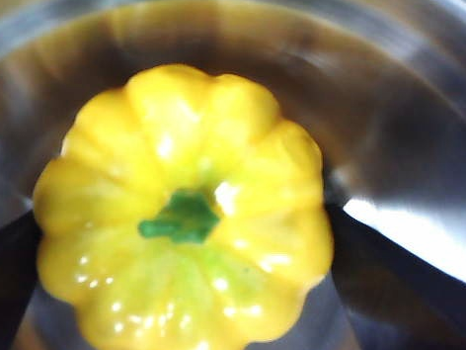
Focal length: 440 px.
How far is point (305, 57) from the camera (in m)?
0.111
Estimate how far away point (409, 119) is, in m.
0.108
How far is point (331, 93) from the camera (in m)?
0.117
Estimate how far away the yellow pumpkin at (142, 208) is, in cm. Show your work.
Physical span ≈ 6.6 cm
Endpoints: (35, 208), (323, 208)
Span in the image = 323 - 35 = 288 px
Distance = focal length × physical span / span in the image = 440 × 6.6 / 288 = 10.1 cm
